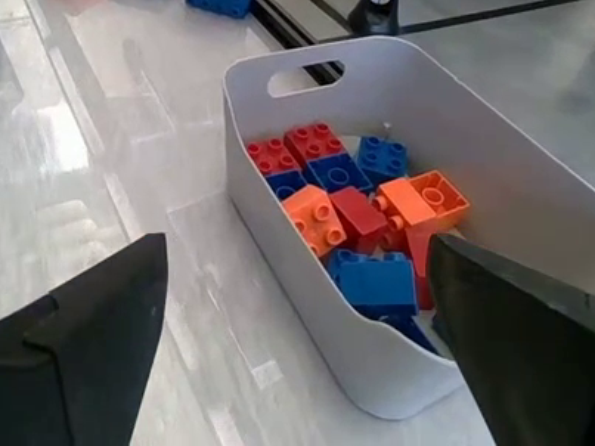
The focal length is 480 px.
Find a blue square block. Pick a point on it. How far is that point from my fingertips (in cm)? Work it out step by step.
Where the fingertips would meet: pixel (293, 260), depth ≈ 10.9 cm
Blue square block: pixel (381, 155), depth ≈ 31.7 cm
Forward = object depth - fingertip depth = 31.7 - 10.9 = 20.8 cm
Right of the fingertips ≈ 7.9 cm
Down from the fingertips ≈ -3.4 cm
Total distance = sqrt(forward^2 + right^2 + down^2) = sqrt(20.8^2 + 7.9^2 + (-3.4)^2) = 22.5 cm
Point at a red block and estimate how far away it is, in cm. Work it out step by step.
Pixel: (360, 217)
Edges: (343, 225), (381, 214)
Span in the image = sqrt((381 - 343)^2 + (225 - 214)^2) = 40 px
True span ≈ 2.3 cm
Depth = focal length * true span / span in the image = 480 * 2.3 / 40 = 27.6 cm
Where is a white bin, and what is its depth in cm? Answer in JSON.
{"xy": [541, 217], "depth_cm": 25.3}
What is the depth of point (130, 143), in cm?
33.8
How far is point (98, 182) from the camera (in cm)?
30.9
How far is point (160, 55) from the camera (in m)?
0.42
